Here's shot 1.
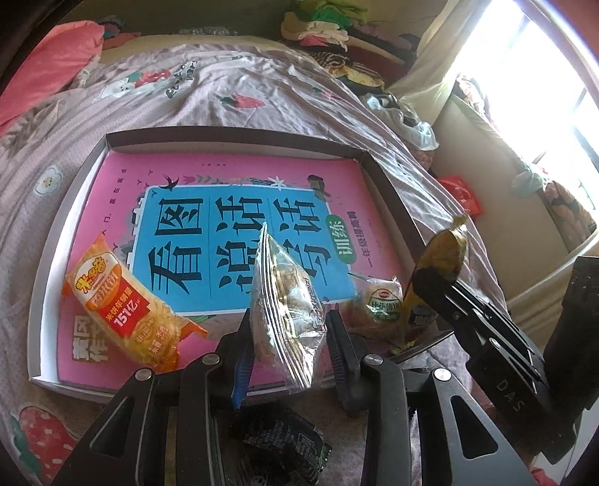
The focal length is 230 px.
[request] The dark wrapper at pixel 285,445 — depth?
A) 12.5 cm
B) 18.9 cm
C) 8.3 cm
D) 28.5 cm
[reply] C) 8.3 cm
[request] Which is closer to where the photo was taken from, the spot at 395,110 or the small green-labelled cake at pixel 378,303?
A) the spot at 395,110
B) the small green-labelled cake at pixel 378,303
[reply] B) the small green-labelled cake at pixel 378,303
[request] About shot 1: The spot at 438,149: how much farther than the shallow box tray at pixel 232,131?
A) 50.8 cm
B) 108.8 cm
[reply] B) 108.8 cm
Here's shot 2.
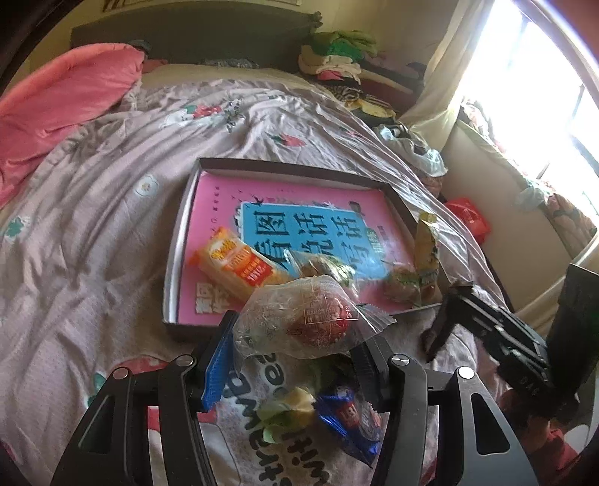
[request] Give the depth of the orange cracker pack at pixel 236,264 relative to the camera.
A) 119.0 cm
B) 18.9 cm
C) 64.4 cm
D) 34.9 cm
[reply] B) 18.9 cm
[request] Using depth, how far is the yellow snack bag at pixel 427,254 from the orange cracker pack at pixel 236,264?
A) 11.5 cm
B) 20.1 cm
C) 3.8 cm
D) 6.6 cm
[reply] B) 20.1 cm
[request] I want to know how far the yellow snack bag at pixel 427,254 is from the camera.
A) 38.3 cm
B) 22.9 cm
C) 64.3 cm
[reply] B) 22.9 cm
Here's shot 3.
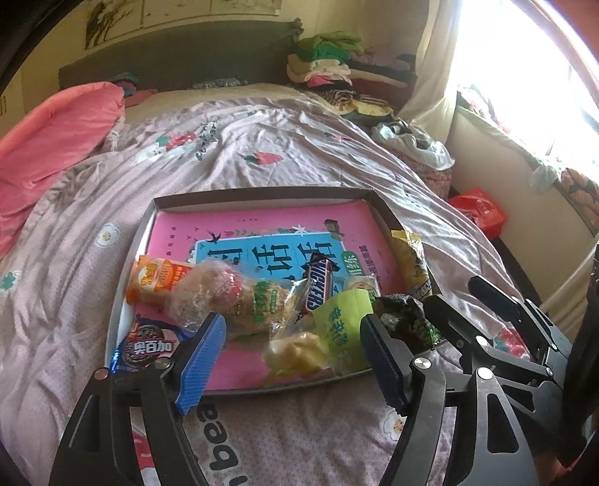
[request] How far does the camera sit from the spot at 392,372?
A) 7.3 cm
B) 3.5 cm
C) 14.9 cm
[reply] A) 7.3 cm
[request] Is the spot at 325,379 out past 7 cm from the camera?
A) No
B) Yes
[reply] B) Yes
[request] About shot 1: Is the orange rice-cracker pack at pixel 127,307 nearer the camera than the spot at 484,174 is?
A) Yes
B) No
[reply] A) Yes
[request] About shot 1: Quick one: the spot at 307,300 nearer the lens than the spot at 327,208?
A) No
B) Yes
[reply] B) Yes
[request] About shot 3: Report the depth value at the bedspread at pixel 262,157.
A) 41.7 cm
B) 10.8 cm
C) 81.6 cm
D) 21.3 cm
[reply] A) 41.7 cm
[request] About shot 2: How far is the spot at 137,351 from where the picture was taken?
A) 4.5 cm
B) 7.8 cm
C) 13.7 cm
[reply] C) 13.7 cm
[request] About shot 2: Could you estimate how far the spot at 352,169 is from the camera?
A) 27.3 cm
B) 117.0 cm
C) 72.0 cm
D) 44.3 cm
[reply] D) 44.3 cm
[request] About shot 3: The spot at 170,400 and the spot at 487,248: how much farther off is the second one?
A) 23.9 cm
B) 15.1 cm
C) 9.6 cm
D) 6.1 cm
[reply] A) 23.9 cm
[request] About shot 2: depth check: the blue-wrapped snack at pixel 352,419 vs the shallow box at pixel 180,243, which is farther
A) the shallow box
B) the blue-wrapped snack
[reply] A) the shallow box
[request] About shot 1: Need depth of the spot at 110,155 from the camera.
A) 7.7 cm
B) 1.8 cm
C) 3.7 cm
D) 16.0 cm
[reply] D) 16.0 cm
